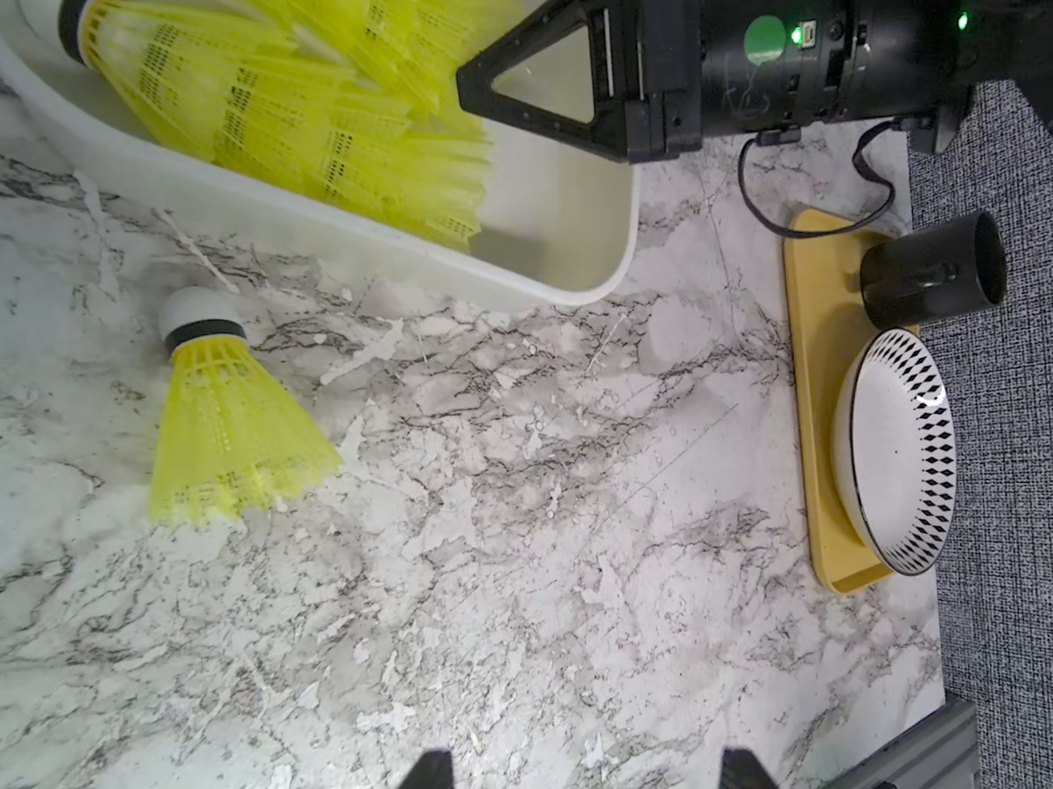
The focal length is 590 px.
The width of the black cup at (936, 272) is 7.5 cm.
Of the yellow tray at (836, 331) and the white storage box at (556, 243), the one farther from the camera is the yellow tray.
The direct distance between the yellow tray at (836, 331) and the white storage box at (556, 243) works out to 31.2 cm.
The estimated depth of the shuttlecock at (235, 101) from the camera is 21.3 cm.
